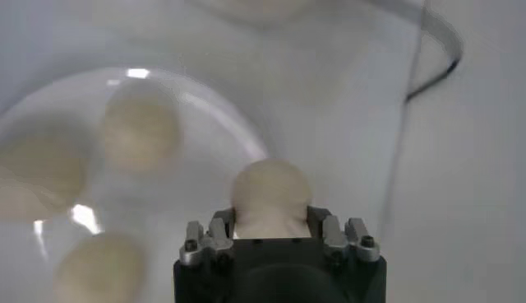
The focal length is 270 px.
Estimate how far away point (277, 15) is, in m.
0.395
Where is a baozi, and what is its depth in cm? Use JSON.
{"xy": [270, 198], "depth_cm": 22.8}
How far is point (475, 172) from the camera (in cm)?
36.6
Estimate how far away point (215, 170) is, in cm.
35.0
